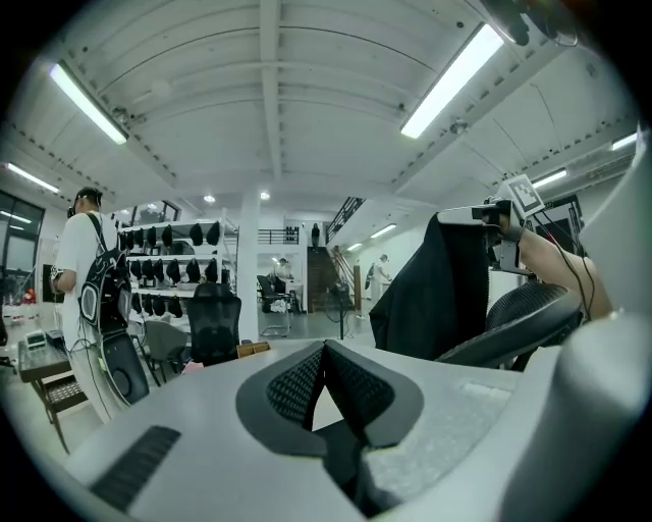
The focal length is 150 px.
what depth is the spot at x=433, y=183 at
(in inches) 92.8 in.
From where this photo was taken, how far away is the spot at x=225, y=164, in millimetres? 1894 mm.
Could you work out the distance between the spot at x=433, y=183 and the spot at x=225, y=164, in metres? 3.602 m.
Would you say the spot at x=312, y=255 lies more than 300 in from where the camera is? No.
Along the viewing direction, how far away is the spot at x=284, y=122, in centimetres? 135.7 cm.
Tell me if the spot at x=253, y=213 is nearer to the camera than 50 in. No.
